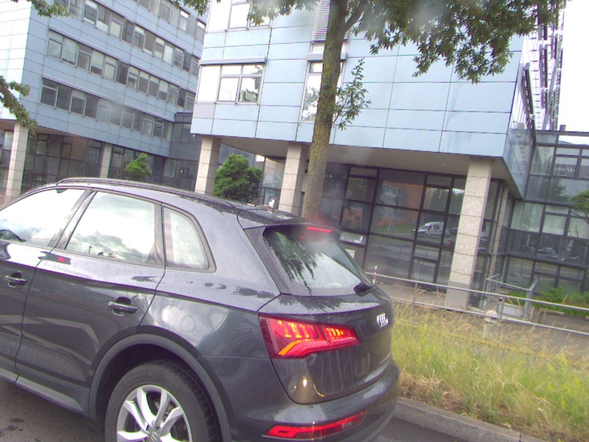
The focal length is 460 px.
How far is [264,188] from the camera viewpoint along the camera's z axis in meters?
27.9

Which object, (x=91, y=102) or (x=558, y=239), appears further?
(x=91, y=102)

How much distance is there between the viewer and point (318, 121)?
250 inches

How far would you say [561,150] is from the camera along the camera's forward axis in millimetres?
30185

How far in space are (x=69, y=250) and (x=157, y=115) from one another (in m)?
41.1

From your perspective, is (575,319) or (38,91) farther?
(38,91)

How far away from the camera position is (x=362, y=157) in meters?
21.7

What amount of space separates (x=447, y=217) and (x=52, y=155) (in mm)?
32624

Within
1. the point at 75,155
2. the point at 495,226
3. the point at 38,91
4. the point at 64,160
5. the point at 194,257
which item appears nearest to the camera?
the point at 194,257

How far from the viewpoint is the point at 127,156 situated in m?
36.0

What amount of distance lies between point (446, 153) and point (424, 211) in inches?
261

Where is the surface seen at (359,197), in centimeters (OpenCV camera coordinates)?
(370, -132, 2733)

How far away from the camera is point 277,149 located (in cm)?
2386

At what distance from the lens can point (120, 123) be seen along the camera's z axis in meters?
37.7

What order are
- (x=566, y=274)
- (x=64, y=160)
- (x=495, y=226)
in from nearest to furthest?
(x=495, y=226), (x=566, y=274), (x=64, y=160)

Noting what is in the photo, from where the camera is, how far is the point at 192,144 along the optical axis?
42.2 m

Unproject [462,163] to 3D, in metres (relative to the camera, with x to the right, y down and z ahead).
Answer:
(6.55, -2.19, 18.87)

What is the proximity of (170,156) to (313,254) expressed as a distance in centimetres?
4234

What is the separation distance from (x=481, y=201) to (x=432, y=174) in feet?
21.9

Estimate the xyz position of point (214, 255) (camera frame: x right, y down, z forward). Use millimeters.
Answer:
(-432, 177, 2424)

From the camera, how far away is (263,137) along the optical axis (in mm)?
20552

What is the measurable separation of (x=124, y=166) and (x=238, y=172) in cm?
1185
